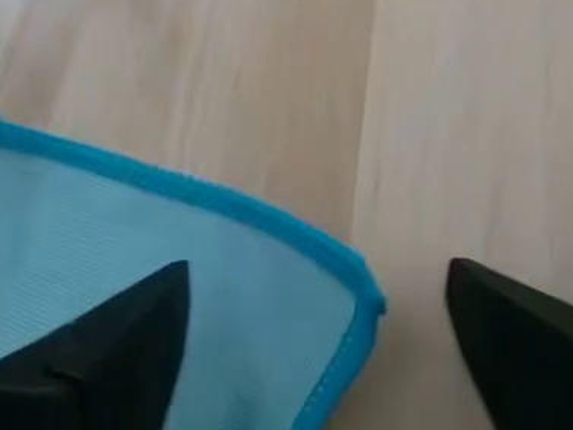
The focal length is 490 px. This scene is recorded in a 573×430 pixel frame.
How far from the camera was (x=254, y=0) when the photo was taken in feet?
0.588

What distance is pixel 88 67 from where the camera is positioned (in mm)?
208

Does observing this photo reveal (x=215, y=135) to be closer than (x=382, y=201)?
No

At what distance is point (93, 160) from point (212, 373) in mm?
74

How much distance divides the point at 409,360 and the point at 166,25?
0.518ft

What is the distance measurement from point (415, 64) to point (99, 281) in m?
0.110

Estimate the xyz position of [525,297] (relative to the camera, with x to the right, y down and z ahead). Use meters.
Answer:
(0.041, 0.014, 0.085)

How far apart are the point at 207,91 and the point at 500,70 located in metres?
0.095

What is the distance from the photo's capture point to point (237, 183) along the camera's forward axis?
0.153 metres

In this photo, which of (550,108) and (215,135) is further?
(215,135)

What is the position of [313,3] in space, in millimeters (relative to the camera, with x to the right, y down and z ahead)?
(9, -73, 166)

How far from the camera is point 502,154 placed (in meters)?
0.123

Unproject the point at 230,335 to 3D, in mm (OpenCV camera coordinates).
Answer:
(-14, 30, 124)

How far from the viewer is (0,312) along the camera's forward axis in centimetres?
14.4

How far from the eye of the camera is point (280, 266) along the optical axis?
0.415 feet

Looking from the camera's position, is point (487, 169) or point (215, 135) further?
point (215, 135)

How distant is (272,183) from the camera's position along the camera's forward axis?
0.484 feet

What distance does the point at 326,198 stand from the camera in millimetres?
139

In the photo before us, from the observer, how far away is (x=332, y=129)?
14.6cm

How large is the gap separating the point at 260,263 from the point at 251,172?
36 millimetres

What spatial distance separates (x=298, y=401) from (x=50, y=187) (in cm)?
9.9
